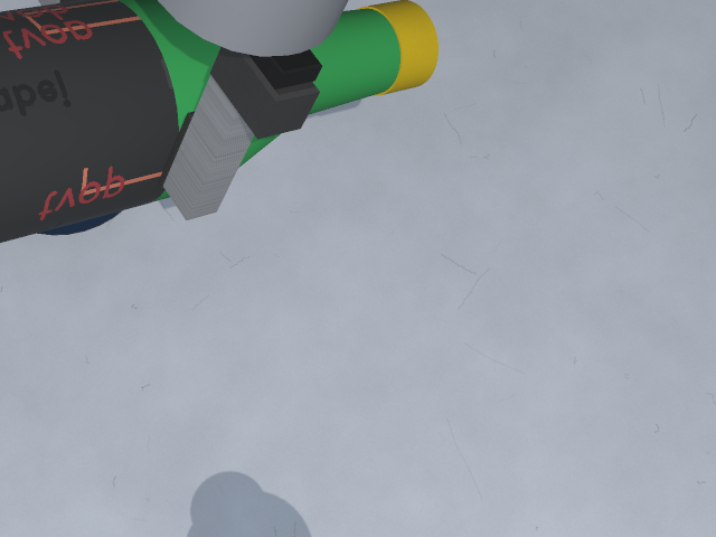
Please report the distance between the lens and the bottle at [56, 115].
Answer: 31.2 centimeters
dist the spot at [682, 140] to the bottle at [56, 115]?
Answer: 36.4 centimeters
What's the distance to the spot at [232, 35] from the camera position?
Answer: 28.2 centimeters
how far the spot at [581, 346] from the spot at [79, 271]
Answer: 23.0 centimeters
